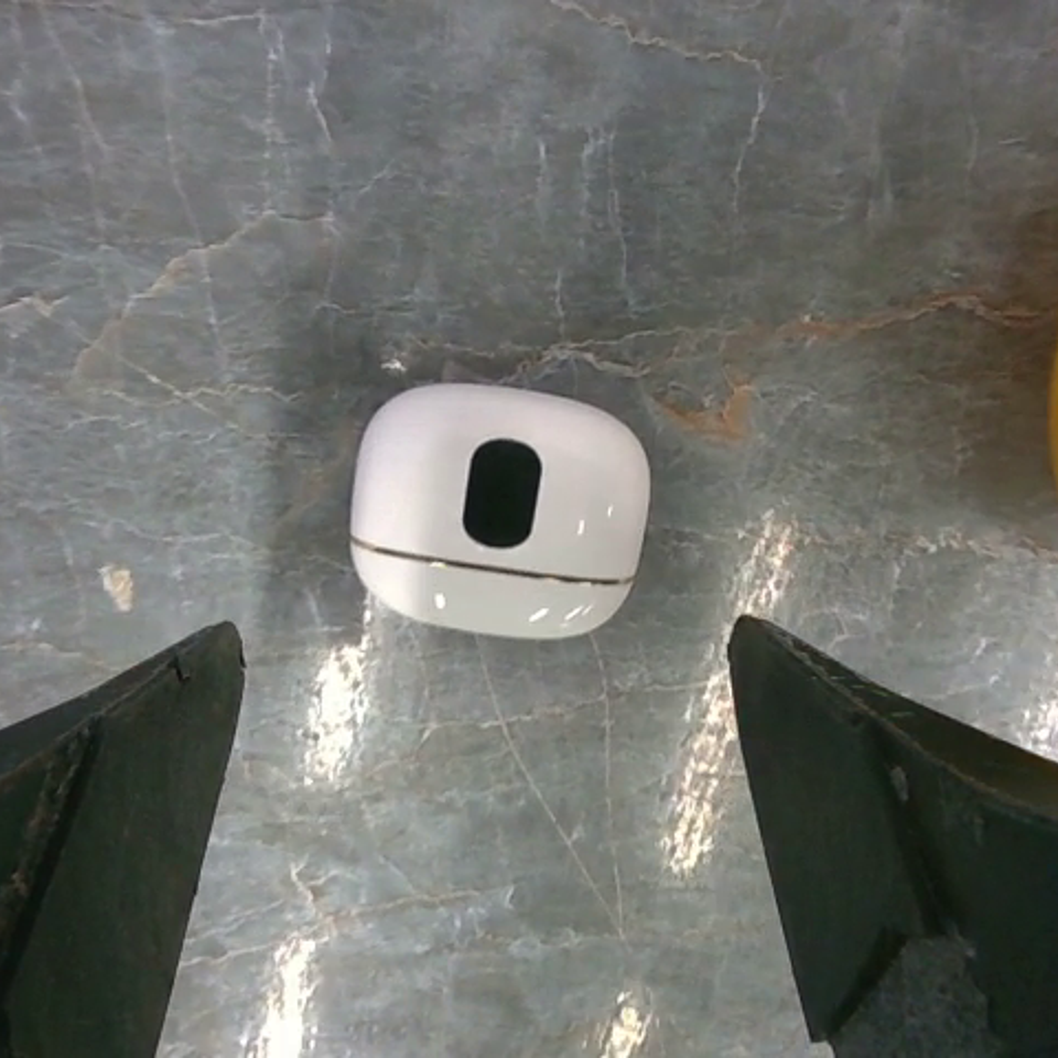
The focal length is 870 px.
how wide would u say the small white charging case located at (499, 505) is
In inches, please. About 2.1 inches
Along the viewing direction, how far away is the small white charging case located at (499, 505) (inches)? About 5.9 inches
